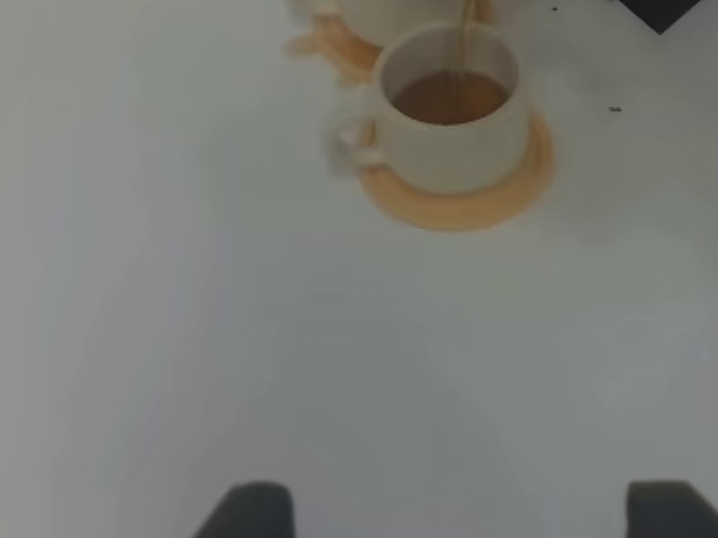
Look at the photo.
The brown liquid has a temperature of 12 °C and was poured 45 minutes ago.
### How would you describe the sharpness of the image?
The image is rather soft and slightly blurred.

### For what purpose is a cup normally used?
Holding and drinking beverages

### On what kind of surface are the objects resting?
A plain, pale, smooth surface

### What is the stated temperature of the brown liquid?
The stated temperature of the brown liquid is 12 °C.

### Along the viewing direction, how far away is the round orange coaster located at (467, 194)? Roughly is fine.
36 centimetres.

